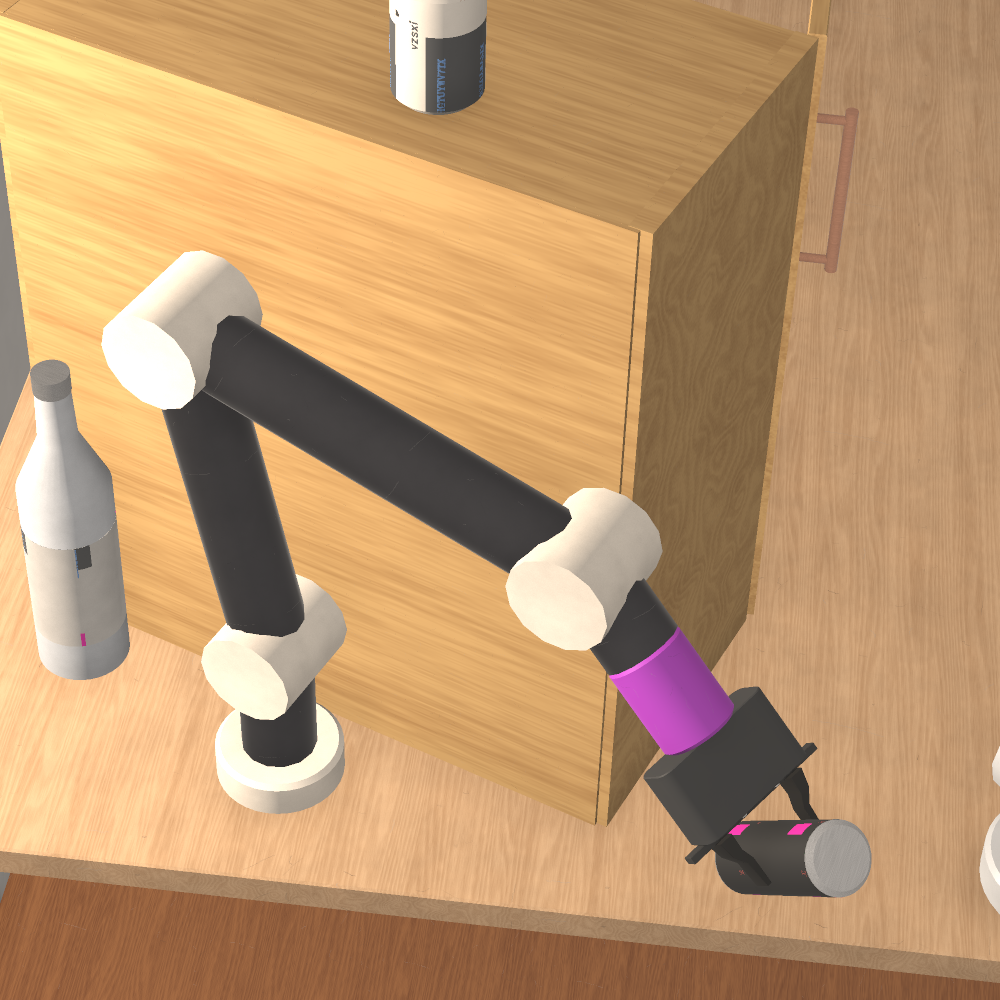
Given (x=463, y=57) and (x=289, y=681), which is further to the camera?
(x=289, y=681)

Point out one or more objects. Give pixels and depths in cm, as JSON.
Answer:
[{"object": "can", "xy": [800, 858], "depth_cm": 175.7}]

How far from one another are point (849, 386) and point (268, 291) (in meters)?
0.77

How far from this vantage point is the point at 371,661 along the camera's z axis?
204.7 centimetres

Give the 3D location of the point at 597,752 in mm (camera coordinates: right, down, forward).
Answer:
(75, 194, 1976)

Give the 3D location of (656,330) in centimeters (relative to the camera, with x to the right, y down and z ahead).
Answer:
(10.4, -11.2, 171.1)

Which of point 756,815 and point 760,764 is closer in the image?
point 760,764

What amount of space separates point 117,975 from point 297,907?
227 millimetres

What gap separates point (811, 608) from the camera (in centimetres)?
221.6

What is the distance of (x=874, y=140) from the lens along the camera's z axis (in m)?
2.73

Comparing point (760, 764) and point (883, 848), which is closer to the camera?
point (760, 764)

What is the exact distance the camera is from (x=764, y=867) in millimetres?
1802

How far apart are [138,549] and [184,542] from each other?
0.185 ft

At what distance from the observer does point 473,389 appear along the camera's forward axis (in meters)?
1.80

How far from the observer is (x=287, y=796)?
79.41 inches

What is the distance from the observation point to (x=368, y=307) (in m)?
1.80

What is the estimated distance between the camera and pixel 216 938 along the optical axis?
302.3 centimetres

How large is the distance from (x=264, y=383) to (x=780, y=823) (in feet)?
1.56
